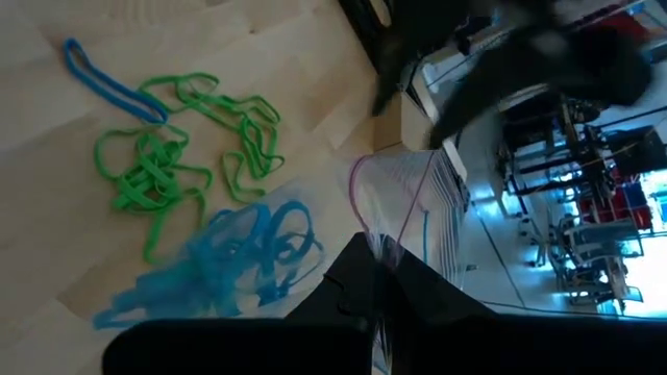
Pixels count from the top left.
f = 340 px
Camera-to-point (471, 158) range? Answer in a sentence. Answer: Looking through the camera, point (471, 158) is about 3432 mm away.
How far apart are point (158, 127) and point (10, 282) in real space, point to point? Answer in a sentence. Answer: A straight line from point (158, 127) to point (10, 282) would be 142 mm long.
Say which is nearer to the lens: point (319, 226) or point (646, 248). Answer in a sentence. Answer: Between point (319, 226) and point (646, 248), the one more in the foreground is point (319, 226).
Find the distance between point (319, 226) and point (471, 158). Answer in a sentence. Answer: The actual distance between point (319, 226) and point (471, 158) is close to 3352 mm.
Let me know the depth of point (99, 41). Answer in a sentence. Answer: The estimated depth of point (99, 41) from the camera is 259 mm.
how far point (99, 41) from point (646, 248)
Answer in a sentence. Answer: A straight line from point (99, 41) to point (646, 248) would be 4917 mm long.
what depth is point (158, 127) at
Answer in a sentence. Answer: The camera sees point (158, 127) at a depth of 279 mm.
